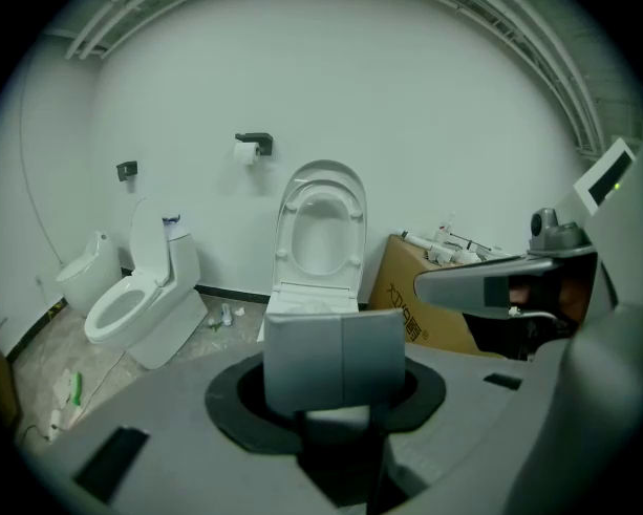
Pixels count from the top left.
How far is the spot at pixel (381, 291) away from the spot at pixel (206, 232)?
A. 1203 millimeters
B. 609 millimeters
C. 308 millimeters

A

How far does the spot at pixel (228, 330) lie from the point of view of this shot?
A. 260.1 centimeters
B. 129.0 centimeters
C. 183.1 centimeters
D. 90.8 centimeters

D

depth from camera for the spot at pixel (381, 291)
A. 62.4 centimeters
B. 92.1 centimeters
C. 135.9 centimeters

B

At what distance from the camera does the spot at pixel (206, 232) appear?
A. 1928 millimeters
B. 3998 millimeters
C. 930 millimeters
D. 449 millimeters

C

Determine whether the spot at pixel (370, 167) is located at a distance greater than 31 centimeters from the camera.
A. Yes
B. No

A

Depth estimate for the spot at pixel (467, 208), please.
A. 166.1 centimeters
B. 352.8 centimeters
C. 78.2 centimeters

C

